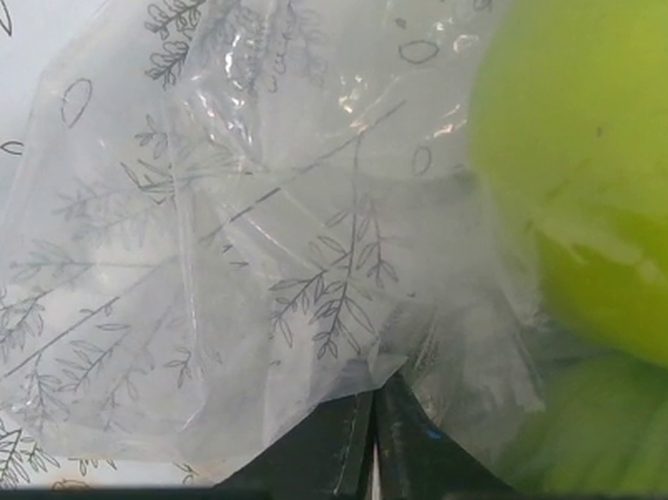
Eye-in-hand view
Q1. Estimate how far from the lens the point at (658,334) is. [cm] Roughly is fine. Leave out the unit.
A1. 13

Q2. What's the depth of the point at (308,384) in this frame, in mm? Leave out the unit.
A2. 154

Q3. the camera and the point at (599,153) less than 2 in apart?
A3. no

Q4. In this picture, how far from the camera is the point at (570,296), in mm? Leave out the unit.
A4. 130

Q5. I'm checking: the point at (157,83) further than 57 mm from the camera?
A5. yes

